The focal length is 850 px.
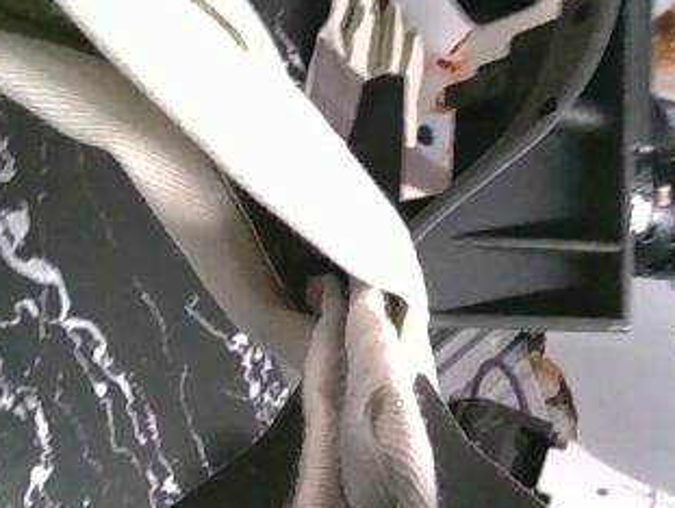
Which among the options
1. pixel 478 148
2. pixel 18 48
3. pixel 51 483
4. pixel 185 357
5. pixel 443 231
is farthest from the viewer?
pixel 185 357

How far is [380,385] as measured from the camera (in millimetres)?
109

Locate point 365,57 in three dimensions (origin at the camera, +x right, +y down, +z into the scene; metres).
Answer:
(0.024, -0.162, 0.710)

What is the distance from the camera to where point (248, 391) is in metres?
0.545

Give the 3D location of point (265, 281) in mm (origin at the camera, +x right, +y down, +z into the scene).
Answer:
(-11, 4, 139)

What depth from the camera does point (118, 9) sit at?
108mm

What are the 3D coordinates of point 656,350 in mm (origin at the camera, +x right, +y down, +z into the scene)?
(287, 87, 750)

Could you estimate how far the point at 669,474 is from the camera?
77.6 centimetres

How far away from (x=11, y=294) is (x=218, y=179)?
1.142ft

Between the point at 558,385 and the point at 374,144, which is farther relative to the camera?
the point at 558,385

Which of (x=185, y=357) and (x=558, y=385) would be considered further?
(x=558, y=385)

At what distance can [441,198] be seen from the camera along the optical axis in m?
0.231

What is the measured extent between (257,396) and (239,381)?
0.017 metres

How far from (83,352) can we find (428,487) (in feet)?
1.317

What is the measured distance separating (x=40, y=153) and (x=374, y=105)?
0.716 feet

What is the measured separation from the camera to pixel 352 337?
12.2cm

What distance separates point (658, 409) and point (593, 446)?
82 millimetres

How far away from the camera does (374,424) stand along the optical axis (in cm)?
10.1

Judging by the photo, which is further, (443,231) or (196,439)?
(196,439)

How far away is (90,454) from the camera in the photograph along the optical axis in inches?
17.77

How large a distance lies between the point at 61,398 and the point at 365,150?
0.223 metres

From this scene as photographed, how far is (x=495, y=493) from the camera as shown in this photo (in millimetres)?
88

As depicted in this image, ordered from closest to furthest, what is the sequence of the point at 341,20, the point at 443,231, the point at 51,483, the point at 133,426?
the point at 443,231 → the point at 51,483 → the point at 133,426 → the point at 341,20
